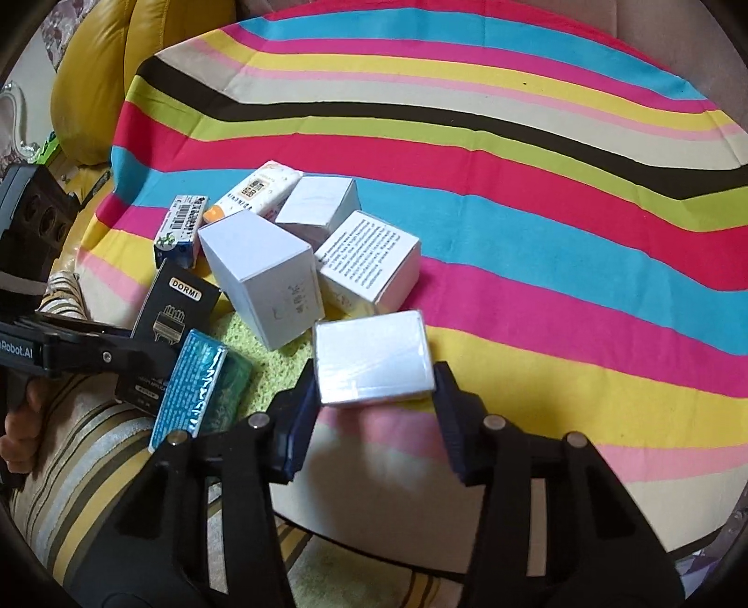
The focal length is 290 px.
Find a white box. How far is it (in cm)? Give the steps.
Location: (371, 358)
Endpoints: (315, 367), (430, 353)
Apparent size = sqrt((430 - 315)^2 + (367 - 353)^2) = 116 px
Real size ≈ 4.4 cm
Depth = focal length * real size / apparent size = 290 * 4.4 / 116 = 11.0 cm
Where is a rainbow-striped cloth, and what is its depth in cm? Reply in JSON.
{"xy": [514, 155], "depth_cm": 22.0}
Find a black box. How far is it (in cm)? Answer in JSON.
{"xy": [174, 299], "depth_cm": 12.7}
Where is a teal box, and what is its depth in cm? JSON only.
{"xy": [201, 381], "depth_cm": 10.5}
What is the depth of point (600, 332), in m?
0.136
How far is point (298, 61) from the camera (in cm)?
33.9
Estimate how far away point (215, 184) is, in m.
0.249
